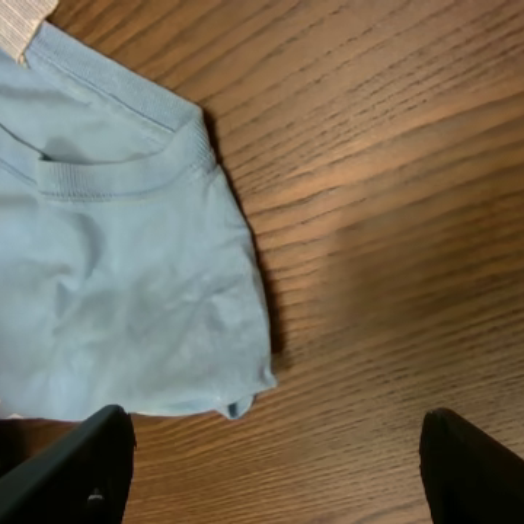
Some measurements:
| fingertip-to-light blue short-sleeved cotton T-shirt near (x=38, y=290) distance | 208 mm |
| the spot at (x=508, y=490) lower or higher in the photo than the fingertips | lower |
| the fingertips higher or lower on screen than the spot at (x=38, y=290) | lower |
